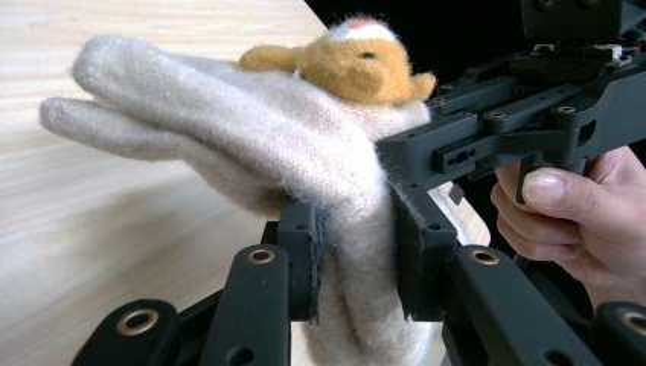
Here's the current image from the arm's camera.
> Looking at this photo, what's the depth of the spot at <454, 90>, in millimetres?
That's 160 millimetres.
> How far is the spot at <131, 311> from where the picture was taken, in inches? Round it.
Approximately 2 inches.
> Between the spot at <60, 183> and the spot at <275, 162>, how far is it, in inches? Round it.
About 7 inches apart.
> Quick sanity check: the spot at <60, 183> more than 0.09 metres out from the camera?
yes
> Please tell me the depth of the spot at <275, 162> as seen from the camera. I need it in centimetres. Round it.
Close to 9 centimetres.
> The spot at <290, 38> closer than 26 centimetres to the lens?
no
